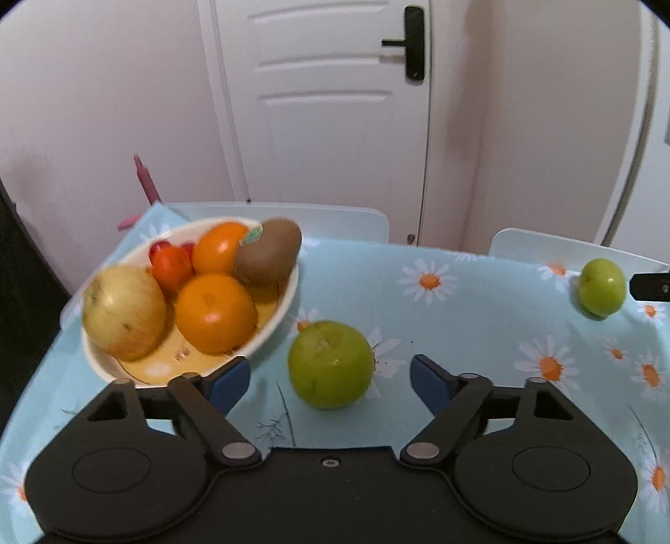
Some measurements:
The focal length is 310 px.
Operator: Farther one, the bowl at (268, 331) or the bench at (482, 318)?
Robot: the bench
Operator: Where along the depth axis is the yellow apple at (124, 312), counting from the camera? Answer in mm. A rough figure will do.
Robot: approx. 185 mm
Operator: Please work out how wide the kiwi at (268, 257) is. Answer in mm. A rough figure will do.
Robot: approx. 42 mm
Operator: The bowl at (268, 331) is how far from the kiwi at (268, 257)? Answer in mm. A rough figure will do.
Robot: approx. 52 mm
